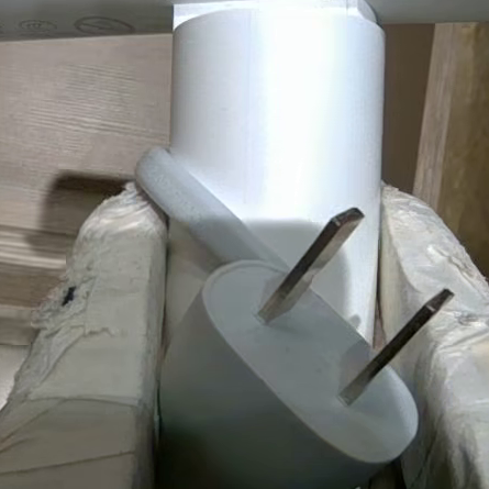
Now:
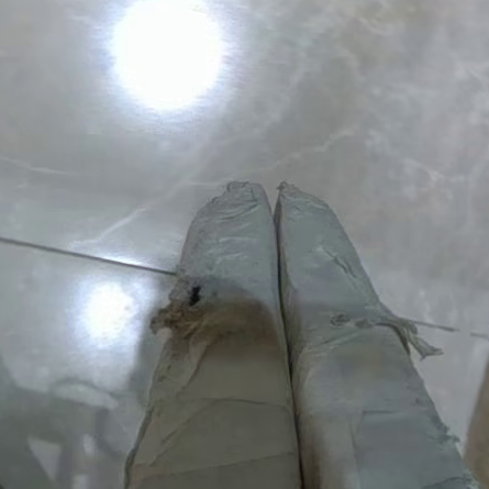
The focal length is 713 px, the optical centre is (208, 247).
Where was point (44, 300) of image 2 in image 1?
out of view
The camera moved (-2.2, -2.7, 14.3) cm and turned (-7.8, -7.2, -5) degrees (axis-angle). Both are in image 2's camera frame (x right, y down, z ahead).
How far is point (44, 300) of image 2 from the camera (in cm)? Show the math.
In image 1: out of view, so can't triangulate
Depth ≈ 64.2 cm
